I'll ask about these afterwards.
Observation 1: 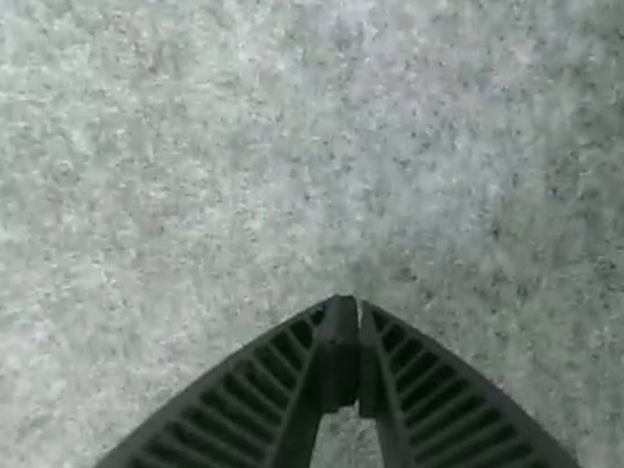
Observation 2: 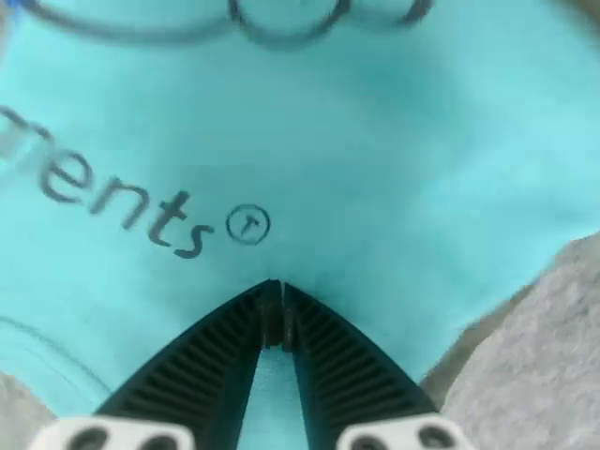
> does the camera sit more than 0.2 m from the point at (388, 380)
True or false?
False.
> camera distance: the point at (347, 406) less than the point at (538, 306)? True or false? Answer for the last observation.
True.
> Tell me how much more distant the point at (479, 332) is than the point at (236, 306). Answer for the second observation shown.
I'd say 0.085 m.
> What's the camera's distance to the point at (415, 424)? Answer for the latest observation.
About 0.076 m from the camera.
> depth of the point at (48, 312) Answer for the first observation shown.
Estimated at 0.146 m.
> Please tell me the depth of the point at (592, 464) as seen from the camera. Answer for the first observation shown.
About 0.135 m from the camera.
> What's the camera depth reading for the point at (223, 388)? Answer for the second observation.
Depth: 0.089 m.
